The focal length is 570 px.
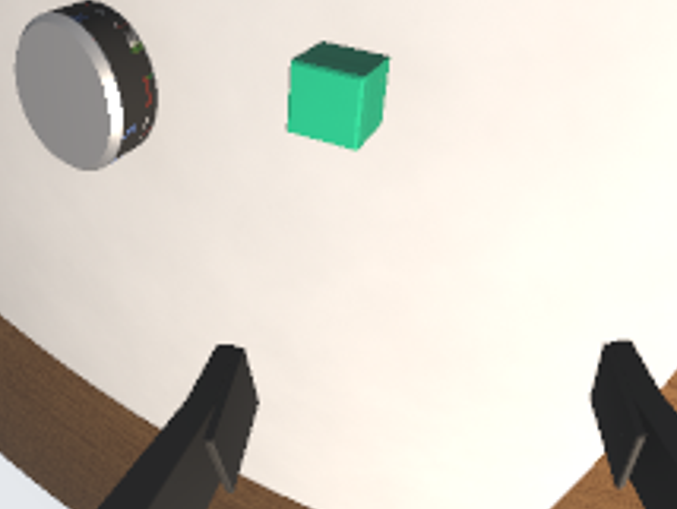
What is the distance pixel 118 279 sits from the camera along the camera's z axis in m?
0.38

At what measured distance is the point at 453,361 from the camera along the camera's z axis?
0.29 m

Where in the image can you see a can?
(86,83)

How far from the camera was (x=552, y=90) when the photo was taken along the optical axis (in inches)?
7.67

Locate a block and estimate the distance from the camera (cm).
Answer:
(336, 93), 19.9 cm

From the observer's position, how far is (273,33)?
0.748 ft

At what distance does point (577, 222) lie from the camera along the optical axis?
8.74 inches

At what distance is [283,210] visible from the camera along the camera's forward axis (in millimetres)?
281
